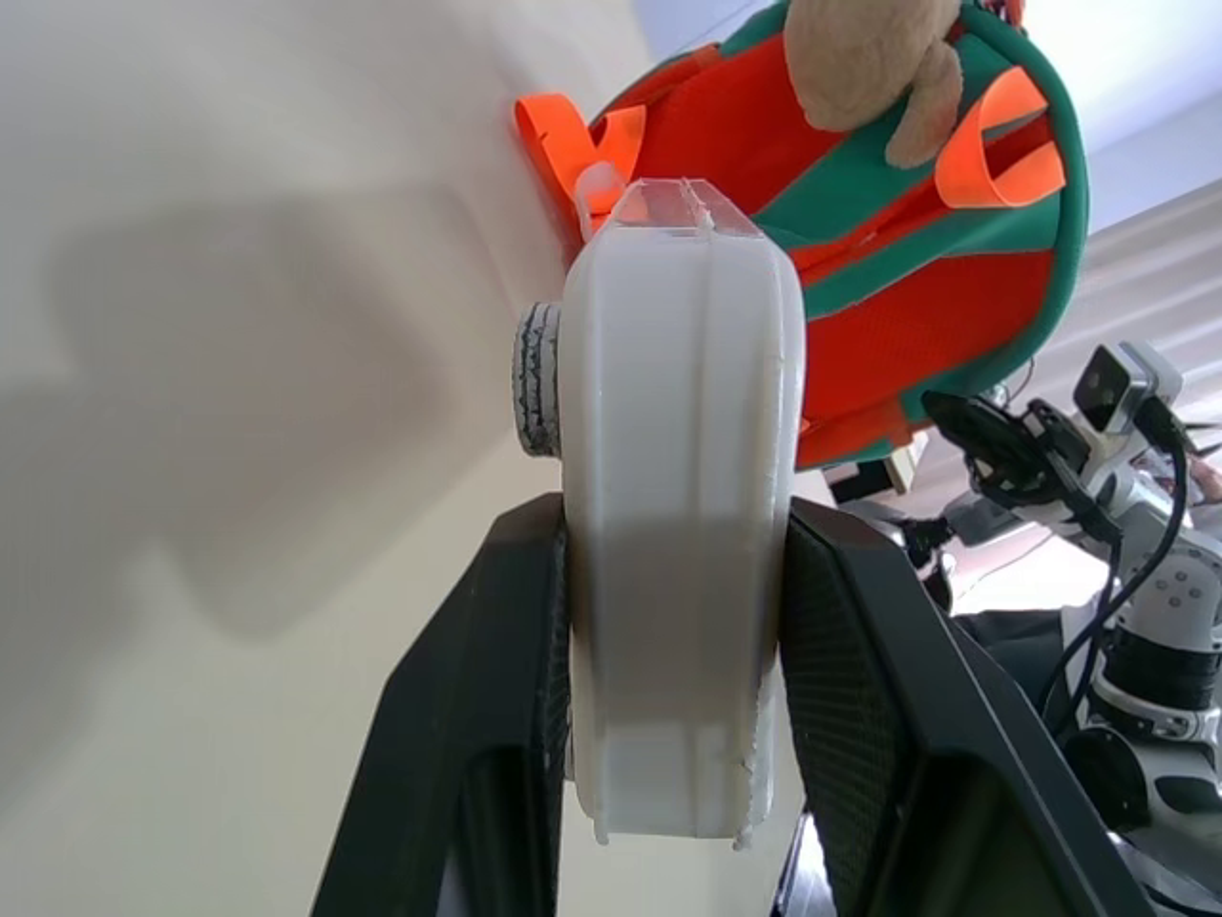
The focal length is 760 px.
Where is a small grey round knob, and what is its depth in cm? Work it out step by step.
Pixel: (537, 400)
Edge pixels: (535, 304), (537, 455)
Apparent size = sqrt((537 - 535)**2 + (455 - 304)**2) = 151 px
Real size ~ 2.1 cm
Depth = focal length * real size / apparent size = 760 * 2.1 / 151 = 10.6 cm
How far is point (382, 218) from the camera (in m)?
0.214
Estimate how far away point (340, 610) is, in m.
0.161
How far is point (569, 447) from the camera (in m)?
0.084
